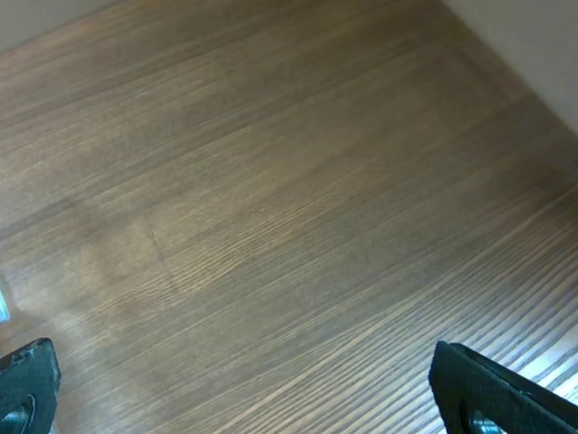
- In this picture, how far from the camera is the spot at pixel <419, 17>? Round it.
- Close to 53 centimetres.
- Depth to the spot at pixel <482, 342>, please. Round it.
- Maybe 39 centimetres.
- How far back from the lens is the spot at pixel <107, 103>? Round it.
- Around 43 centimetres.
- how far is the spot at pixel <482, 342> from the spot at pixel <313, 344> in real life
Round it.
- About 16 centimetres apart.
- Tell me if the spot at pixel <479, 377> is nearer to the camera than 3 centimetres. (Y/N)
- N
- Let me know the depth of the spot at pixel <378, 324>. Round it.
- About 39 centimetres.
